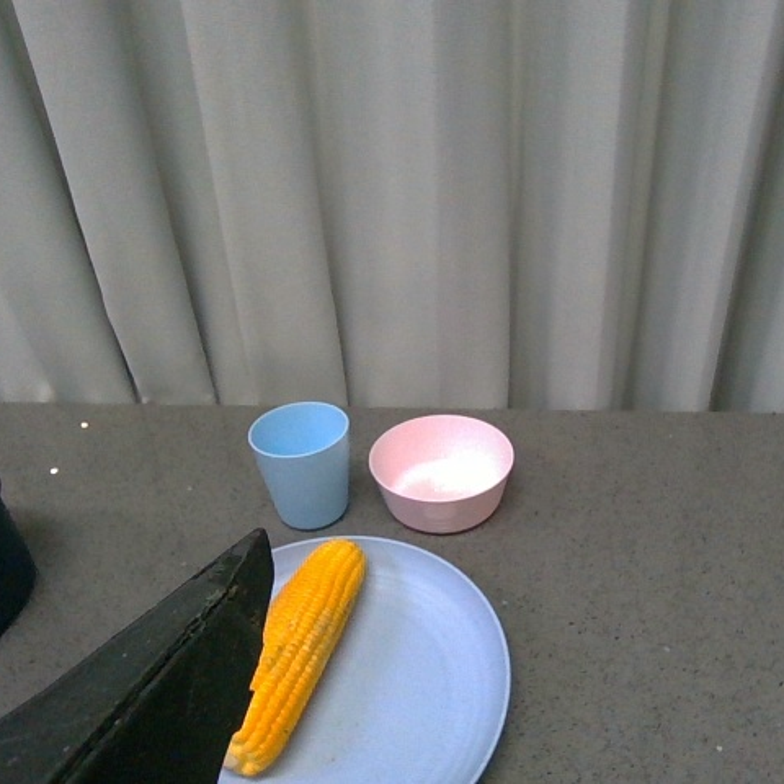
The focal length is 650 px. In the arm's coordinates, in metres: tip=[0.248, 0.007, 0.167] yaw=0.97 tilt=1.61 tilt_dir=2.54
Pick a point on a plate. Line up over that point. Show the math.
Plate: at (427, 670)
Where the gripper would land: below the picture
Error right in the picture ~ -0.046 m
Error up in the picture ~ 0.202 m
Picture right, in the arm's axes = (cos(yaw), sin(yaw)) = (cos(0.97), sin(0.97)) = (0.565, 0.825)
Picture up, in the arm's axes = (-sin(yaw), cos(yaw)) = (-0.825, 0.565)
Move = error right * picture right + error up * picture up = -0.046 * (0.565, 0.825) + 0.202 * (-0.825, 0.565) = (-0.193, 0.076) m
Goal = tip + move = (0.248, 0.007) + (-0.193, 0.076) = (0.055, 0.083) m
Distance to move = sqrt((-0.193)**2 + 0.076**2) = 0.207 m
Lined up to begin with (within 0.02 m)? 0.207 >= 0.02, so no
